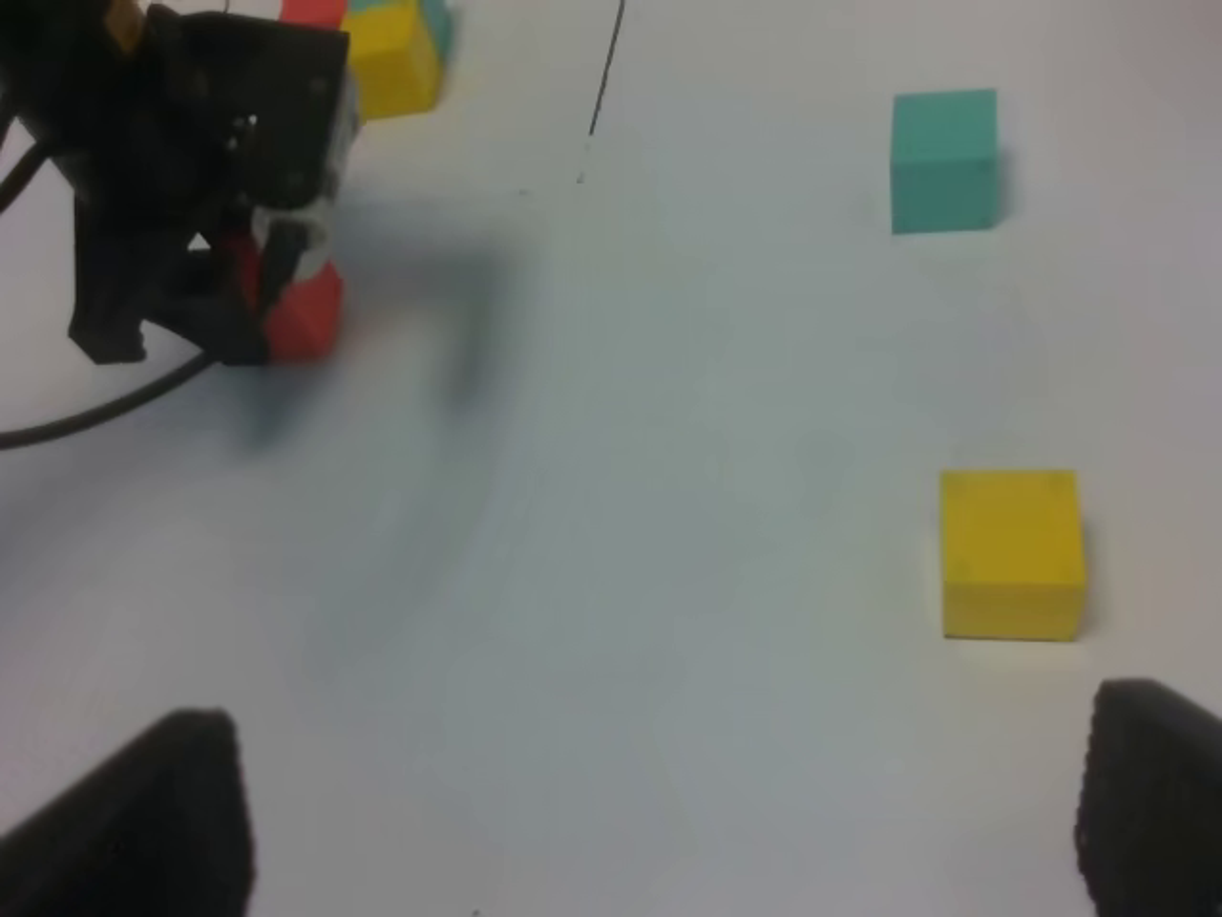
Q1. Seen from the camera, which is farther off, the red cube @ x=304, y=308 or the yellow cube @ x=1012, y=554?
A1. The red cube.

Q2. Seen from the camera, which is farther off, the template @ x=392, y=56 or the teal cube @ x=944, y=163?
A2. The template.

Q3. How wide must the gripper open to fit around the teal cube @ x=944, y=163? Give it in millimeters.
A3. 39mm.

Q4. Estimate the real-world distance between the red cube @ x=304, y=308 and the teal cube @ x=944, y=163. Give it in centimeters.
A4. 25.0cm.

